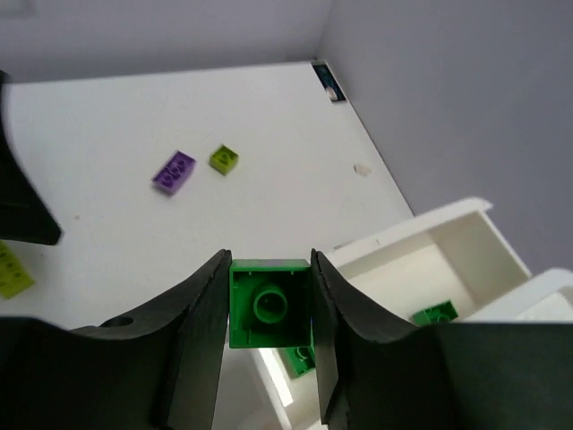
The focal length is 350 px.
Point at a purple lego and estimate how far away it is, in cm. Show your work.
Pixel: (177, 169)
Edge pixels: (166, 164), (184, 180)
Span in the image = sqrt((184 - 166)^2 + (180 - 164)^2) = 24 px
Physical span ≈ 3.6 cm
Depth = focal length * physical span / span in the image = 350 * 3.6 / 24 = 52.5 cm
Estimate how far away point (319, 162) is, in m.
0.592
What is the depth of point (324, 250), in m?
0.517
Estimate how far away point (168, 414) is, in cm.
7.2
